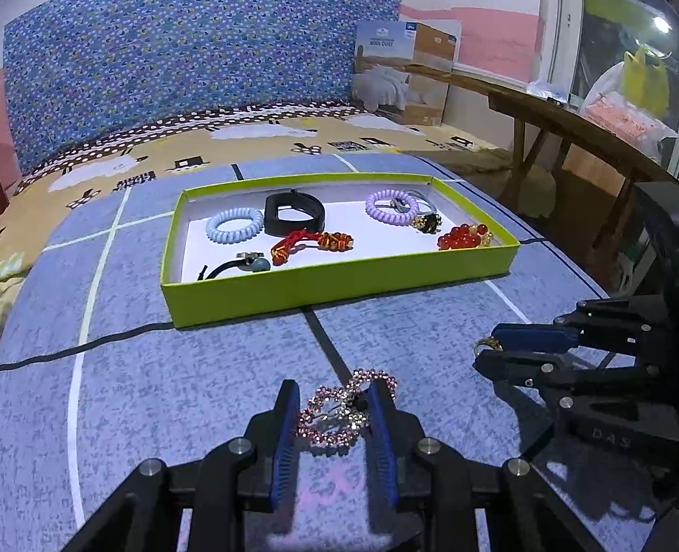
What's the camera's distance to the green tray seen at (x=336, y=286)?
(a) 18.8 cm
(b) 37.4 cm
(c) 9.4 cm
a
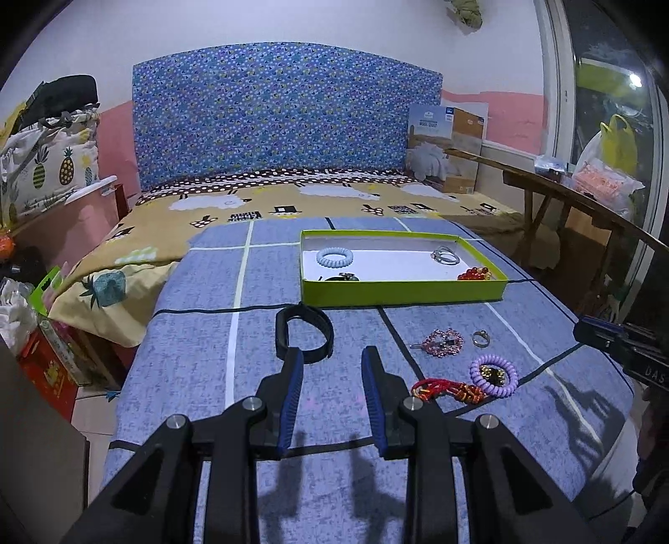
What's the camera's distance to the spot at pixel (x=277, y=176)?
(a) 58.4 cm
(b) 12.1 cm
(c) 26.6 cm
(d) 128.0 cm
d
